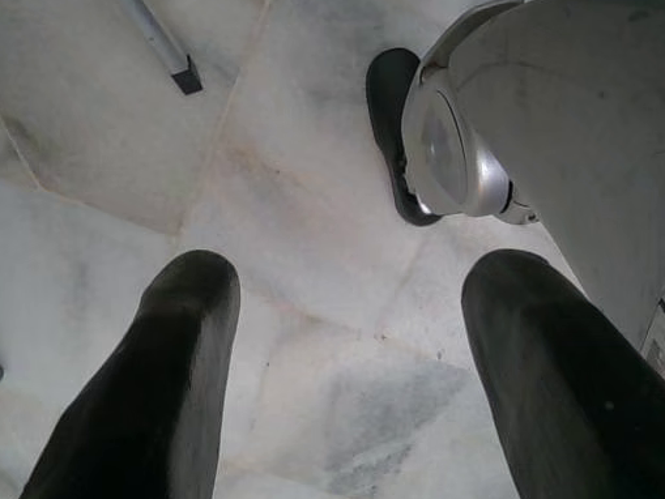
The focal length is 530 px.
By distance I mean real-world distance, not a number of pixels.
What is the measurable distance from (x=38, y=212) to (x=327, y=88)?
35.6 cm

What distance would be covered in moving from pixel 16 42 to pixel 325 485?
0.638 metres

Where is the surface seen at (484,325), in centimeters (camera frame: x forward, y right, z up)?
(9.5, 2.7, -1.4)

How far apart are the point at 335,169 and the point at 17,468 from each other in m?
0.588

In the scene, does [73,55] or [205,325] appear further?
[73,55]

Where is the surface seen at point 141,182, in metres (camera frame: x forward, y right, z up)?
(0.578, -0.212, 0.074)

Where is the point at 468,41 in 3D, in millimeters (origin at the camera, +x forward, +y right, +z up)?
(234, 60, 92)

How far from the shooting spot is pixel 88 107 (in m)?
0.553

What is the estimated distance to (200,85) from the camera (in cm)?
54.5

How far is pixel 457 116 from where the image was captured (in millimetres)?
259

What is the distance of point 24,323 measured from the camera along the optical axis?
626 mm

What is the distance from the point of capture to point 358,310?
0.622 m

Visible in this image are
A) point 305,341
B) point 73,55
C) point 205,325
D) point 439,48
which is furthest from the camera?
point 305,341

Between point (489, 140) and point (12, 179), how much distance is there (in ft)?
1.842

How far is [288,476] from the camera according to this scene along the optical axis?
0.685m

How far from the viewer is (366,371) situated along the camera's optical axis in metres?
0.642

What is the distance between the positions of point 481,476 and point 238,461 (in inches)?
12.60

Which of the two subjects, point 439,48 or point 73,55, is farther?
point 73,55

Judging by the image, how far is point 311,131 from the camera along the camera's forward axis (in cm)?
56.6

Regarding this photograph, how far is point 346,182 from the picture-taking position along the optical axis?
0.582 meters

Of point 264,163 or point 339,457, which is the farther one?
point 339,457

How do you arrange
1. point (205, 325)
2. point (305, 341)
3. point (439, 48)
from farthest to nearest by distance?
point (305, 341) > point (439, 48) > point (205, 325)

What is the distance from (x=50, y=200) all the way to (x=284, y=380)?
345mm
